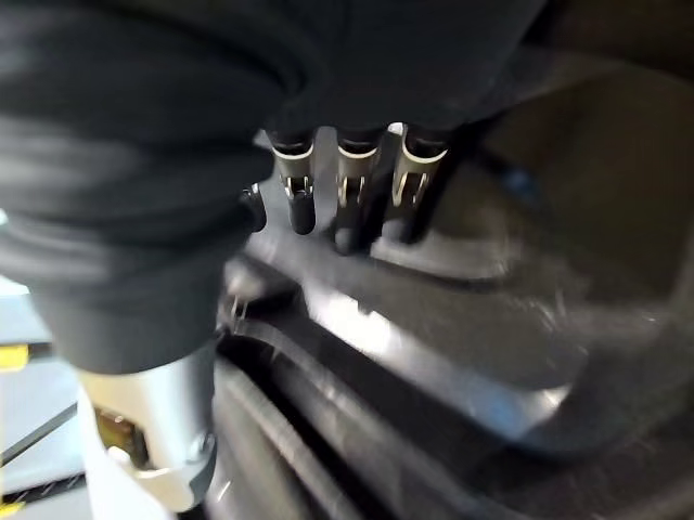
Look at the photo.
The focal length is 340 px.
Input: Depth to the point at (446, 101), please.
Output: 8.4 cm
Input: Using depth, how far is the point at (603, 306) from the point at (358, 40)?
Output: 13.1 cm
Input: Which of these two is further from the camera: the point at (358, 40), the point at (603, 306)?
Output: the point at (603, 306)
Input: i need the depth for the point at (622, 286)
Output: 12.7 cm
